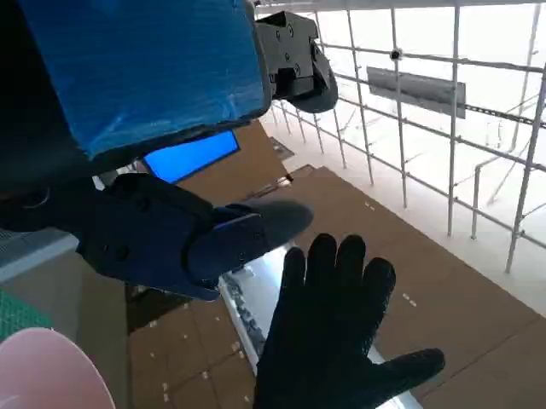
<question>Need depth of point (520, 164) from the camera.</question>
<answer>Roughly 98.3in from the viewpoint.</answer>
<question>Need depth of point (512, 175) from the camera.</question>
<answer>Roughly 102.2in from the viewpoint.</answer>
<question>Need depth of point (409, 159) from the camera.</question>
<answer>Roughly 135.8in from the viewpoint.</answer>
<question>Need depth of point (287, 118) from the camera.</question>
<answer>Roughly 206.5in from the viewpoint.</answer>
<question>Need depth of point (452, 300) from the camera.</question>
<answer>Roughly 83.2in from the viewpoint.</answer>
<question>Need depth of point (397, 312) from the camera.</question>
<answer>Roughly 84.7in from the viewpoint.</answer>
